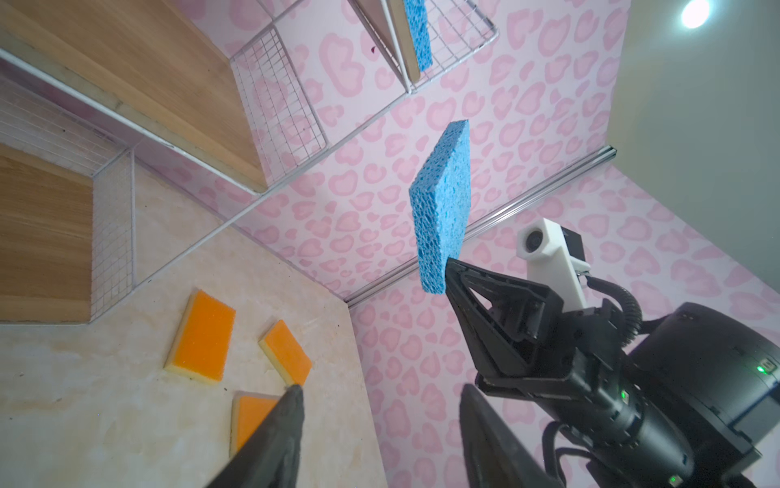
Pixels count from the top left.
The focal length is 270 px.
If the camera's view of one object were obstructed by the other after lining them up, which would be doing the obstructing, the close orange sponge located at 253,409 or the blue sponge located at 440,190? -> the blue sponge
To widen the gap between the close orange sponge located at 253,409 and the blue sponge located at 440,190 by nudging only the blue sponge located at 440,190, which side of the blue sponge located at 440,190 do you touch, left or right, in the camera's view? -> left
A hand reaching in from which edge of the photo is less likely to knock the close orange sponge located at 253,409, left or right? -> right
